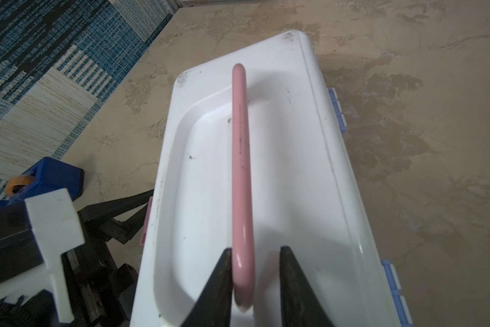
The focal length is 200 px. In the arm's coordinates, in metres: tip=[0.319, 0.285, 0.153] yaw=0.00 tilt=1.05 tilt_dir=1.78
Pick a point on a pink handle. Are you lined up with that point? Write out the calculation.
Pink handle: pixel (243, 240)
Going straight down, the gripper lands at: (262, 263)
Offset right in the image ≈ 0.005 m, ignoring height (the point only appears left of the landing spot because of the viewpoint)
Offset up in the image ≈ 0.005 m
Image right, in the arm's axes = (cos(yaw), sin(yaw)) = (cos(0.00), sin(0.00)) = (1.000, 0.000)
Image up, in the arm's axes = (-sin(yaw), cos(yaw)) = (0.000, 1.000)
Move = offset right × image right + offset up × image up = 0.005 × (1.000, 0.000) + 0.005 × (0.000, 1.000) = (0.005, 0.005) m
New position = tip + move = (0.319, 0.285) + (0.005, 0.005) = (0.324, 0.290) m
Length of the move = √(0.005² + 0.005²) = 0.007 m
Lined up (within 0.02 m)? 0.007 < 0.02, so yes
